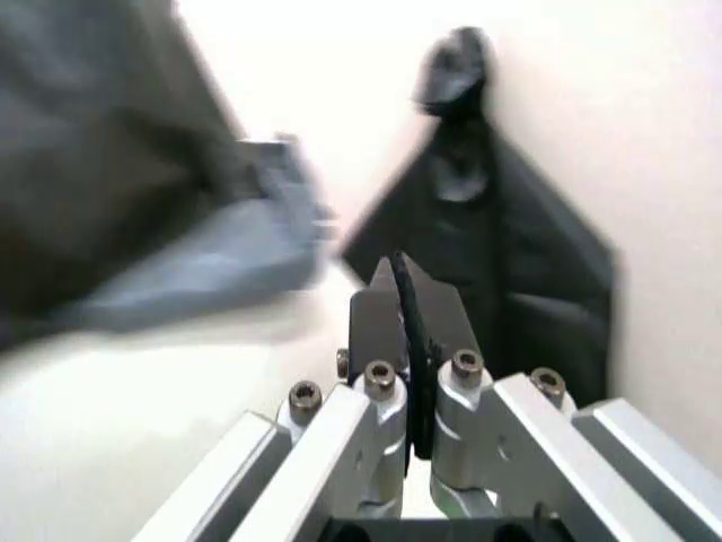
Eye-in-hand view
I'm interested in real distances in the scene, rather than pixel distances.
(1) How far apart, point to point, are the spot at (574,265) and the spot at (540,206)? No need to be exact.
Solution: 5 cm
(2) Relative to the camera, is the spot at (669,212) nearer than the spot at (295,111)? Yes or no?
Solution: Yes
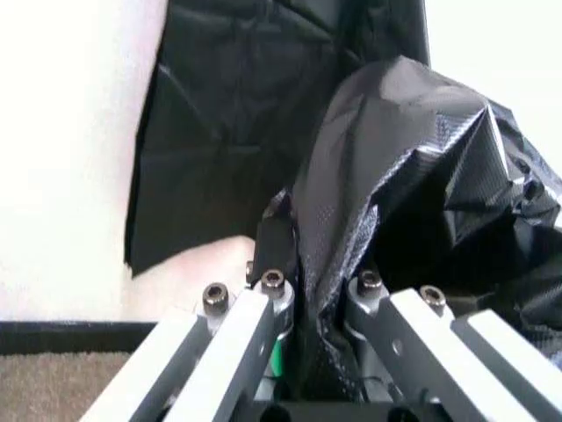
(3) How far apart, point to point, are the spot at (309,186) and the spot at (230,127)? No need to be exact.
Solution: 21 cm
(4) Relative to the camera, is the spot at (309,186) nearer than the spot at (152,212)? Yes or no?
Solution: Yes
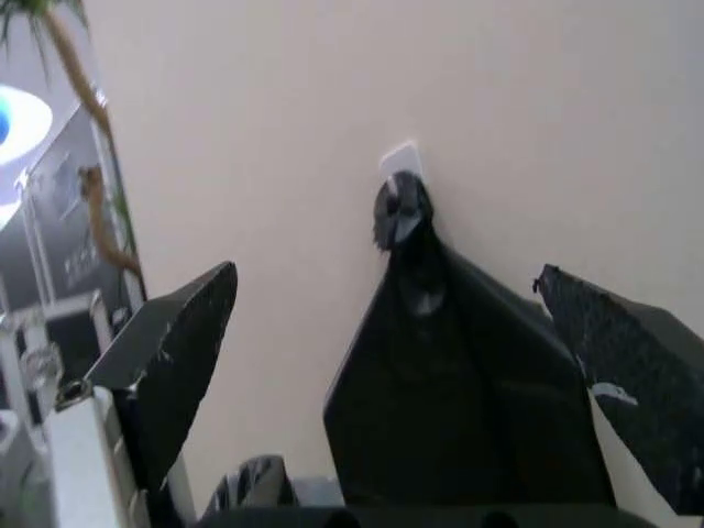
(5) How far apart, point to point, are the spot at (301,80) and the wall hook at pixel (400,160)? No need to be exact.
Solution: 17 cm
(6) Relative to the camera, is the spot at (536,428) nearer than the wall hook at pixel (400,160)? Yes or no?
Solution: Yes
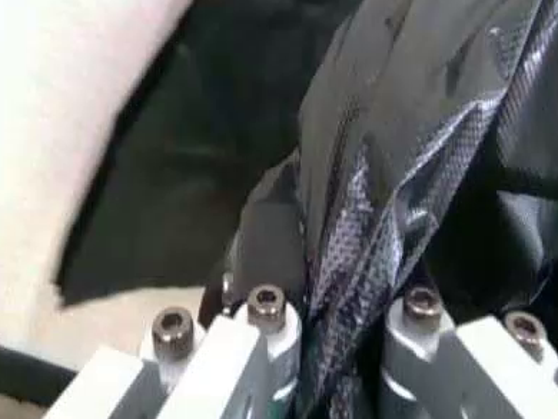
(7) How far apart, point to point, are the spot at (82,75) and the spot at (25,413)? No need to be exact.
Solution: 32 cm
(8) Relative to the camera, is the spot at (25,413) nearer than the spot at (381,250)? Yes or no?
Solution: No
